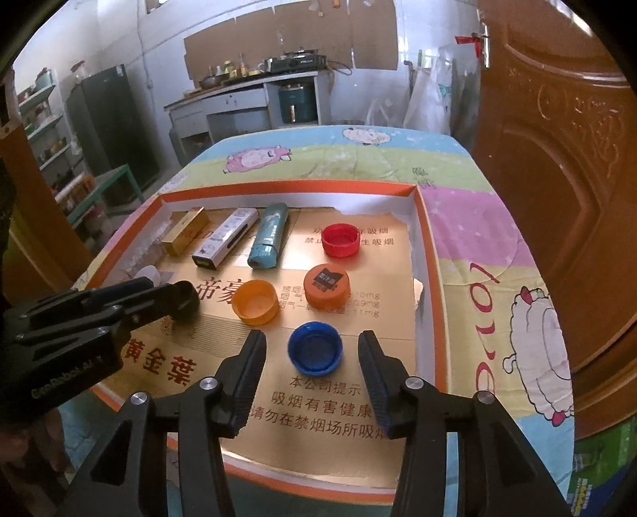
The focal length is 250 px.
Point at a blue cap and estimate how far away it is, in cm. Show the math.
Location: (315, 348)
Edges: (287, 349), (342, 349)
Apparent size = 342 - 287 = 55 px
Actual size ≈ 3.1 cm
Depth = focal length · actual size / apparent size = 250 · 3.1 / 55 = 14.1 cm
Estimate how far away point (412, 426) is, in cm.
6.1
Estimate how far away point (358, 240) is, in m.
0.18
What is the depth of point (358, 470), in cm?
9.5
